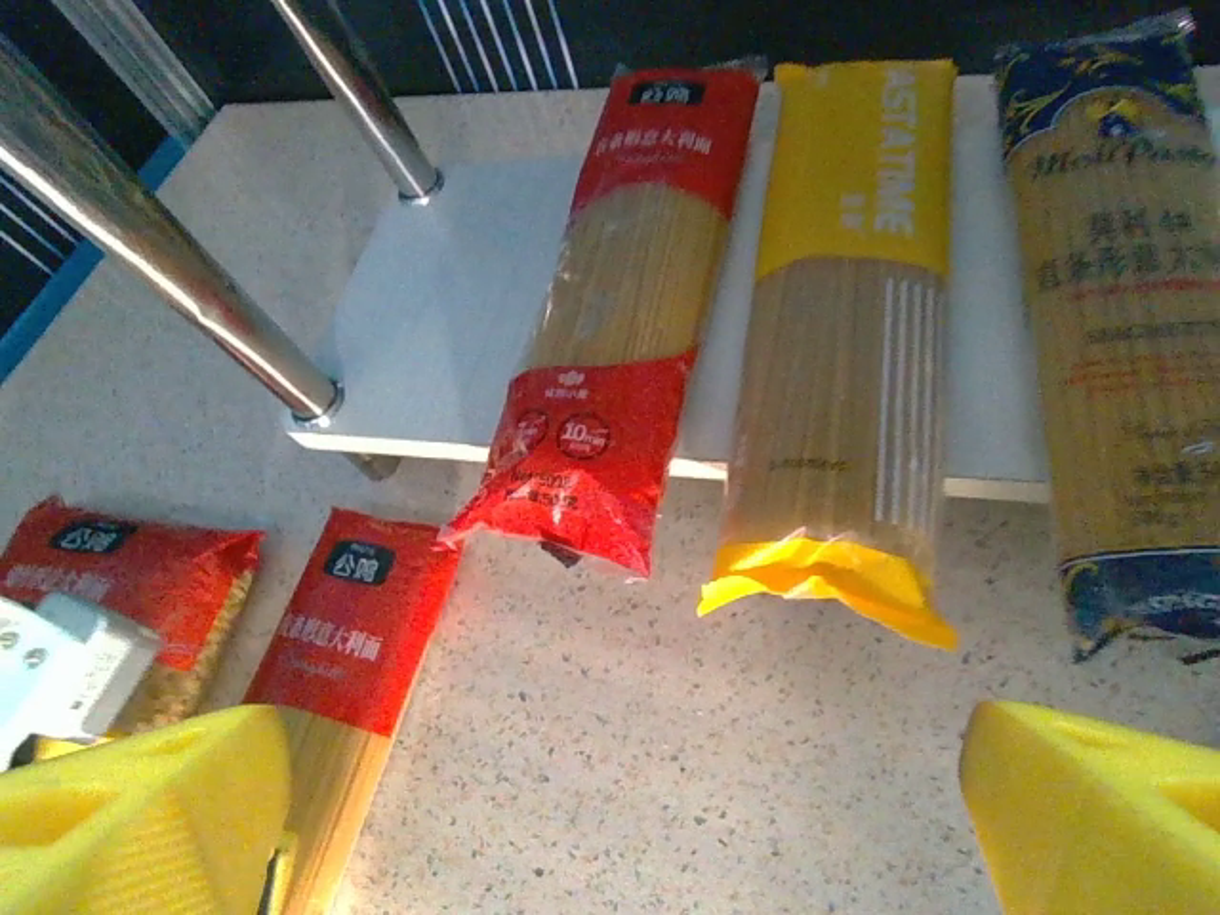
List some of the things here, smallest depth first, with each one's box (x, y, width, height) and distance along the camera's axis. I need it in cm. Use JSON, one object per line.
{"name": "yellow pasta package", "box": [700, 61, 255, 587], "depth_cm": 25.9}
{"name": "red spaghetti package", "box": [442, 67, 317, 509], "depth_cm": 28.9}
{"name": "red spaghetti package", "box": [246, 509, 213, 406], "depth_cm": 34.9}
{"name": "red spaghetti package", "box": [0, 498, 263, 234], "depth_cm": 38.5}
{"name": "white shelf", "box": [288, 76, 759, 425], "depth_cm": 40.1}

